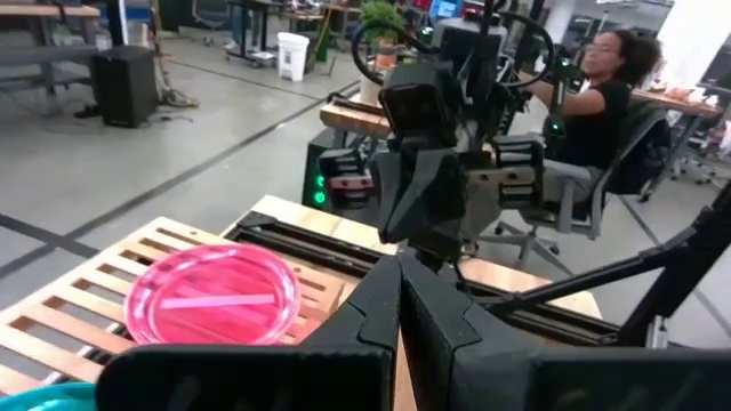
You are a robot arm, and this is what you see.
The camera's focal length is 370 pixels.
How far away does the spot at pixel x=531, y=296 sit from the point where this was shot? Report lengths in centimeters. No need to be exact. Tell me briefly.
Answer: Approximately 63 centimeters.
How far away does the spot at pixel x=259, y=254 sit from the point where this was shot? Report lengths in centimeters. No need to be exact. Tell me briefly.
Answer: Approximately 42 centimeters.
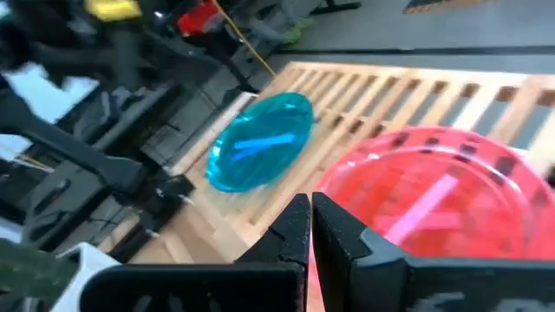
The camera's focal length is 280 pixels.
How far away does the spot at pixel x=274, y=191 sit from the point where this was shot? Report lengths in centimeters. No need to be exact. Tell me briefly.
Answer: Approximately 30 centimeters.
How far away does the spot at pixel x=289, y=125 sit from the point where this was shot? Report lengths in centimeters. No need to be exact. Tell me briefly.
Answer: Approximately 35 centimeters.
